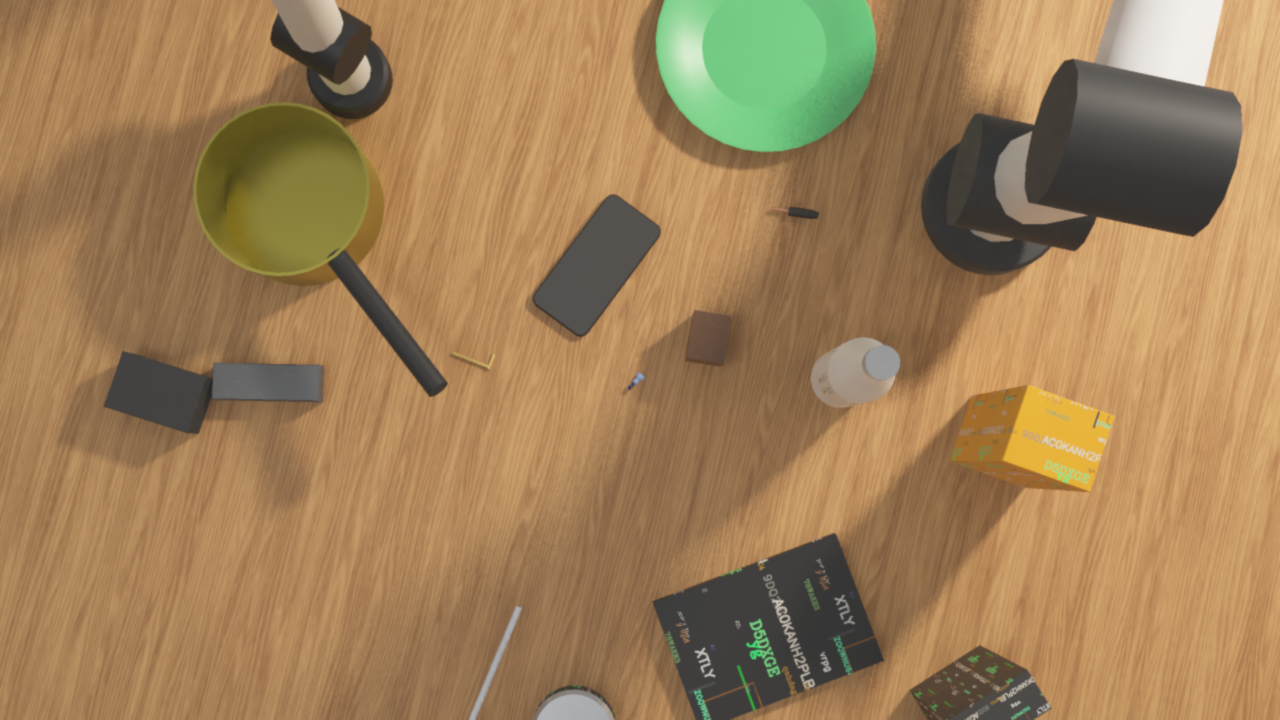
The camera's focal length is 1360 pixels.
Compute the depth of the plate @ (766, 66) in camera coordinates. 1.42 meters.
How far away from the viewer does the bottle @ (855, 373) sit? 1.22 meters.
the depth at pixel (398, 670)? 1.37 meters.
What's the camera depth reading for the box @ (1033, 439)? 1.20 meters.
